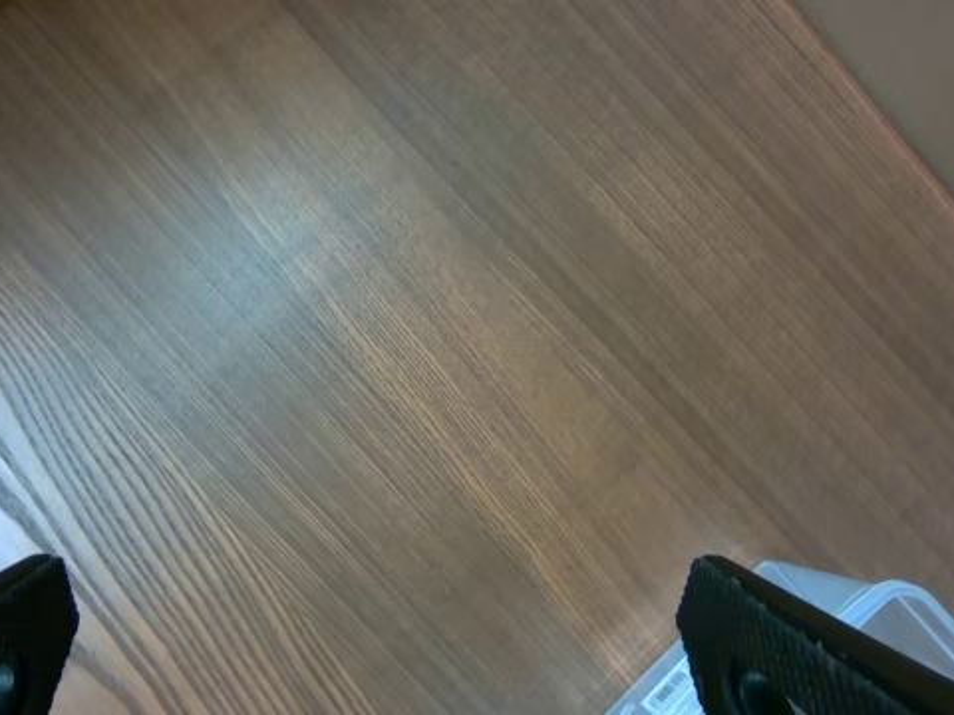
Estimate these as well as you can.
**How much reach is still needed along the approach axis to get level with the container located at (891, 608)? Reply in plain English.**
Around 0.154 m forward.

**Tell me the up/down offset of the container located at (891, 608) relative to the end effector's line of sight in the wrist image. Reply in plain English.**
You need 0.172 m down.

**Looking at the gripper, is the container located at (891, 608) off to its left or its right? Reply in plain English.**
The container located at (891, 608)? right.

